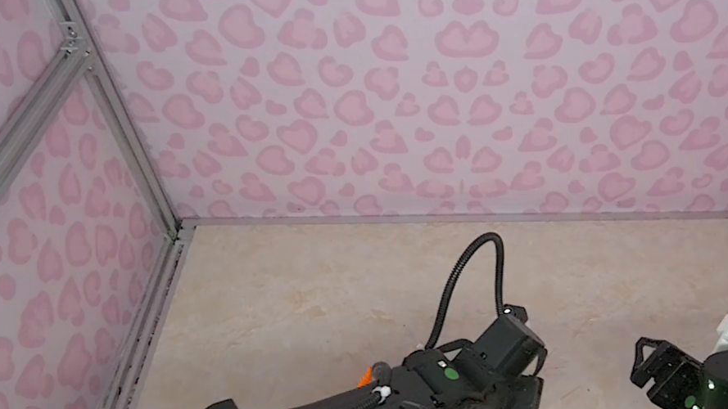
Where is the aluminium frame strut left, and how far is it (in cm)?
(71, 53), 91.5 cm
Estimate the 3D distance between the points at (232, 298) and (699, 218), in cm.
93.0
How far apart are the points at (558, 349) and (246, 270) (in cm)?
59.4
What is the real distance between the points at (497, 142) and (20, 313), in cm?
80.2
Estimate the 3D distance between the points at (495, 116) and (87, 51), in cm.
66.3
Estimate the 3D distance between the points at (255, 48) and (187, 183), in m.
0.34
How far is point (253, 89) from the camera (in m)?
1.04
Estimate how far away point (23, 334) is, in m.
0.85
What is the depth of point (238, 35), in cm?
96.8
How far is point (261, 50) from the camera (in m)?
0.99
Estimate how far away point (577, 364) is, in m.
1.05
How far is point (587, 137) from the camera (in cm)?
112.7
